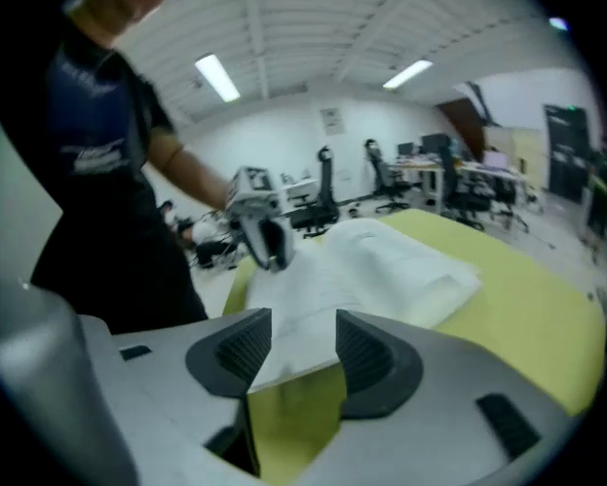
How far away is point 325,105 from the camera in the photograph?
95.35 inches

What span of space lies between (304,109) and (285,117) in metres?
0.429

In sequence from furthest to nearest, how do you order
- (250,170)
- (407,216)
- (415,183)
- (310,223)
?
(415,183) → (310,223) → (407,216) → (250,170)

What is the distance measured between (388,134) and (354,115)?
96.0 cm

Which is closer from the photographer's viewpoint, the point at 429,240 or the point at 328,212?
the point at 429,240

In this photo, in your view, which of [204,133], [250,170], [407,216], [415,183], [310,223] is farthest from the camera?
[415,183]

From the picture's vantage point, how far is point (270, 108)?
2.384m

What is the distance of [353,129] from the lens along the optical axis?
266.4 centimetres

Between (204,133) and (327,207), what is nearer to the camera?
(327,207)

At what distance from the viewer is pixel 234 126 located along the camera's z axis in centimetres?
244.8

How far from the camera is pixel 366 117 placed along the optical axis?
2567 mm

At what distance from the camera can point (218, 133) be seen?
245.6 cm

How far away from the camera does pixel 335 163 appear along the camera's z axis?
2.952 metres

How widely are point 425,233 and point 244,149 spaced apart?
3447 mm

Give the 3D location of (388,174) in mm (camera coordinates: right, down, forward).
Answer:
(1281, -1029, 1921)

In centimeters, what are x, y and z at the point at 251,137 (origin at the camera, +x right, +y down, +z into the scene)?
(-107.8, -222.0, 258.5)

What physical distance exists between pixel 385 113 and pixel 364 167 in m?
1.509

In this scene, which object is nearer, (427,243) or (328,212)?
(427,243)

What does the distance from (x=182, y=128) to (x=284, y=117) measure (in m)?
2.390

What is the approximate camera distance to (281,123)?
2528 millimetres

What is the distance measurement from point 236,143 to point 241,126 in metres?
0.399

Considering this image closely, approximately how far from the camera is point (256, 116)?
2422 millimetres

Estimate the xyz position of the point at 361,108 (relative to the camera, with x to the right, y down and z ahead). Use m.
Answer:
(1.330, -3.003, 2.477)
